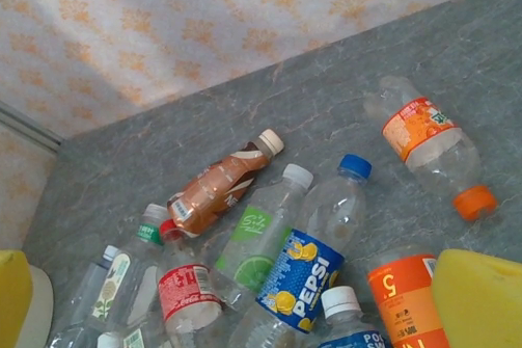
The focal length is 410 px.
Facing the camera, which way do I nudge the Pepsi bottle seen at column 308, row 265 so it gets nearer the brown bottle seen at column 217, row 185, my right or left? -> right
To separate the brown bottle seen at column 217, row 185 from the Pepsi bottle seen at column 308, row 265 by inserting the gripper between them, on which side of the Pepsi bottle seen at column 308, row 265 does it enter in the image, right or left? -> left
